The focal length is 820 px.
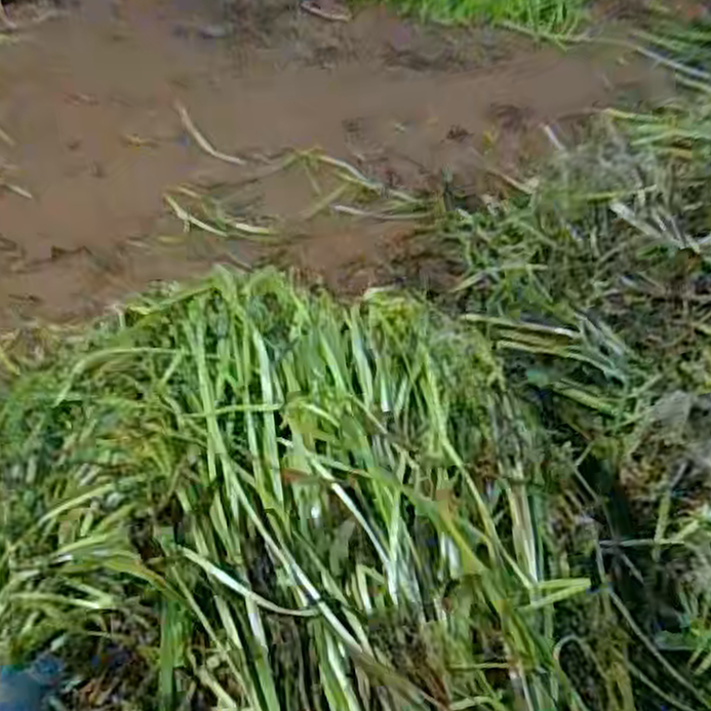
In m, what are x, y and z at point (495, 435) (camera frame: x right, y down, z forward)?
(0.109, 0.063, 0.631)

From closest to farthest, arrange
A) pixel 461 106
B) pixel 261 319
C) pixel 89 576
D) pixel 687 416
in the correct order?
pixel 89 576
pixel 261 319
pixel 687 416
pixel 461 106

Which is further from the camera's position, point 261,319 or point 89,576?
point 261,319

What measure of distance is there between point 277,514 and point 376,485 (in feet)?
0.212

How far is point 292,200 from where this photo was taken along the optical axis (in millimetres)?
1241

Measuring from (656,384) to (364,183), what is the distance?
0.580 meters

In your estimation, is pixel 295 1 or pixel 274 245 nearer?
pixel 274 245

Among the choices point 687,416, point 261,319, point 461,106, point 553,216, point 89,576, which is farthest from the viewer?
point 461,106

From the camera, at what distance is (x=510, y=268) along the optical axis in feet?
3.600

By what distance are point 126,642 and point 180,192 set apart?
2.870ft

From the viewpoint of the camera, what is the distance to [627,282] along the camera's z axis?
0.983 metres

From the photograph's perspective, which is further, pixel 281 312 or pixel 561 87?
pixel 561 87

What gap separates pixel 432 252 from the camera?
1.182m

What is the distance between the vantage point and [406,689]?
1.441 feet

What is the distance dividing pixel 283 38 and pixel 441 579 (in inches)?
52.86

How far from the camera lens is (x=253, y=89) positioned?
1505 mm

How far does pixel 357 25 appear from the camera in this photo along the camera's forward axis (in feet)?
5.436

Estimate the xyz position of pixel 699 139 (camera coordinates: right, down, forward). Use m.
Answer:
(0.436, -0.271, 1.070)

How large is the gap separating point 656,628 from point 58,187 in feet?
3.333

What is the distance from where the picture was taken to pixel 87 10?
63.38 inches

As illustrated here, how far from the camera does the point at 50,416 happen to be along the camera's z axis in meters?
0.630

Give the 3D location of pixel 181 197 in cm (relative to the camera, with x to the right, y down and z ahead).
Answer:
(-25.5, -22.8, 123.2)

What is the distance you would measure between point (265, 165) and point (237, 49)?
0.371 metres
